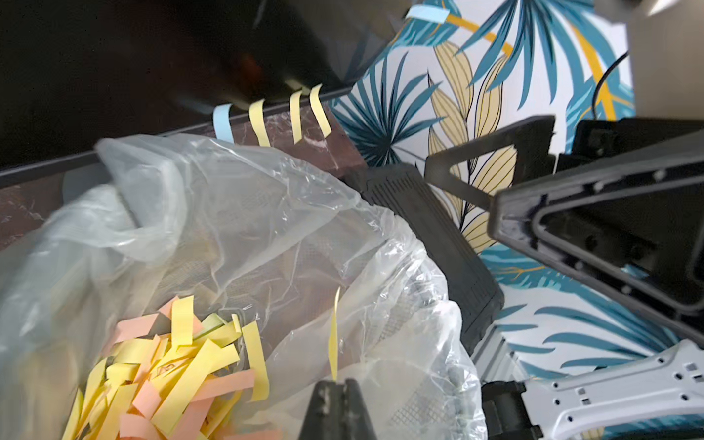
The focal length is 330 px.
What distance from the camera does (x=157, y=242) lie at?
15.5 centimetres

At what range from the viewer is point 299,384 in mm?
297

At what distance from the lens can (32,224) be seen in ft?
1.118

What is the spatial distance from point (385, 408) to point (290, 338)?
0.111 meters

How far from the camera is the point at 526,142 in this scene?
0.656 ft

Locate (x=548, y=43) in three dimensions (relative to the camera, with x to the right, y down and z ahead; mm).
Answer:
(362, -307, 622)

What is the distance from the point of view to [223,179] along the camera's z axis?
195mm

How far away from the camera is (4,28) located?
0.441 feet

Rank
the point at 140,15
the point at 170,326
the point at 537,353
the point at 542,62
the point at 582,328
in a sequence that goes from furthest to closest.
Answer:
the point at 537,353 → the point at 582,328 → the point at 542,62 → the point at 170,326 → the point at 140,15

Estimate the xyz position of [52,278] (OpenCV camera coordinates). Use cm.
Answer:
(-11.3, 2.1, 12.0)

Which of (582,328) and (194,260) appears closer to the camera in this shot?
(194,260)

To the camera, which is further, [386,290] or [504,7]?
[504,7]

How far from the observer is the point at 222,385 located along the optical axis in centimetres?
31.1

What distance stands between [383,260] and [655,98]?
169mm

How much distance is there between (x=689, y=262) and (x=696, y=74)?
0.243 feet

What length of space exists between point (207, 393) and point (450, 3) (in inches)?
31.16

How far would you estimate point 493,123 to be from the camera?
0.708 meters

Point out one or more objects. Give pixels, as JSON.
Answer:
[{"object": "yellow sticky note", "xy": [333, 340]}]
